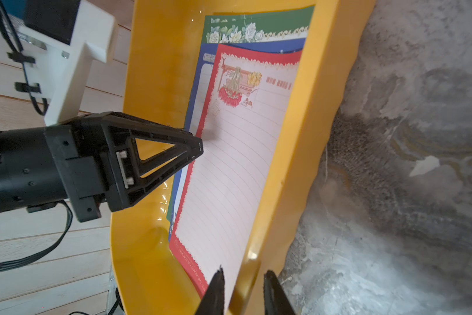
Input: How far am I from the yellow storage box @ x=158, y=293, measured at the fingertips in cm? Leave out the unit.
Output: 19.0
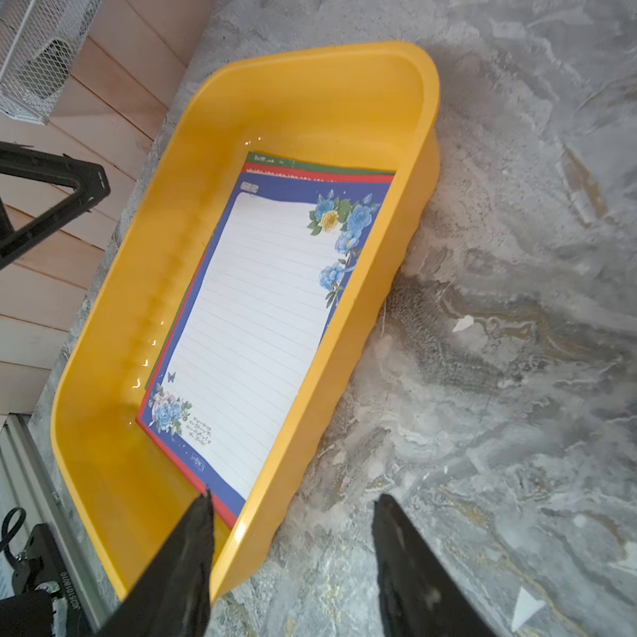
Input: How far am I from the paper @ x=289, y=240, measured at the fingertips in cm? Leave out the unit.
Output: 23.5
